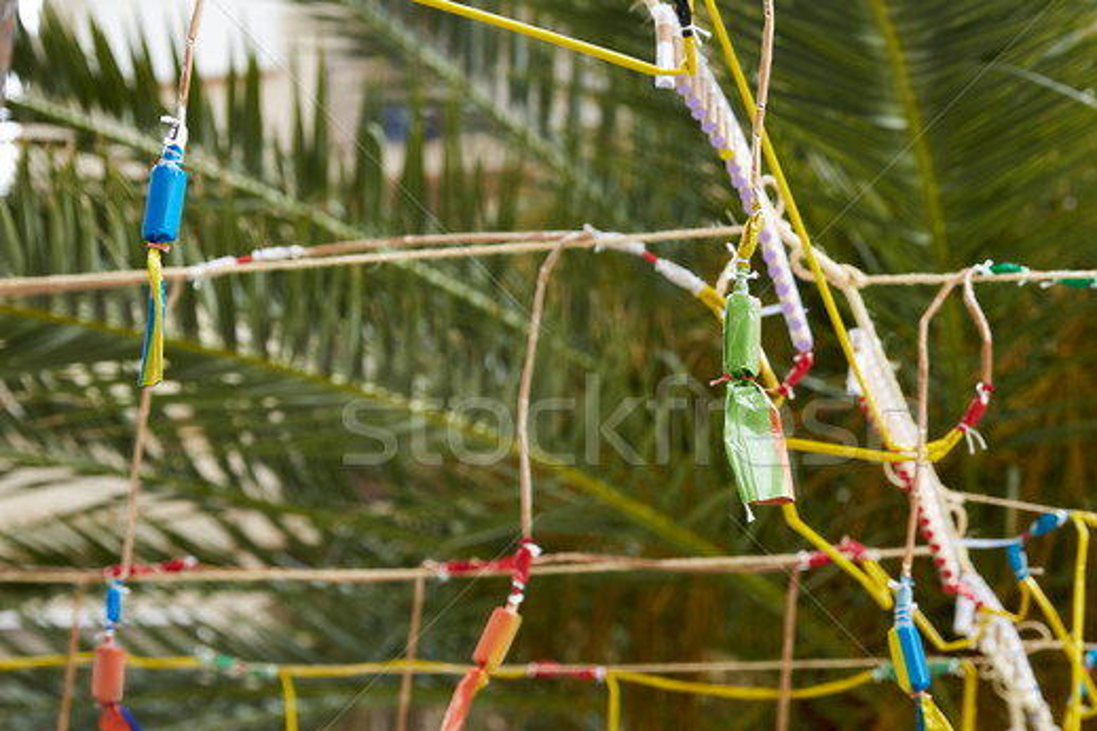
Operator: Could you tell me how long the vertical hanging cord at [922, 421] is in the real world? Measure in cm.
Robot: 17.0
Operator: For this image, determine the depth of the vertical hanging cord at [922, 421]. Measure in cm.
Robot: 105.6
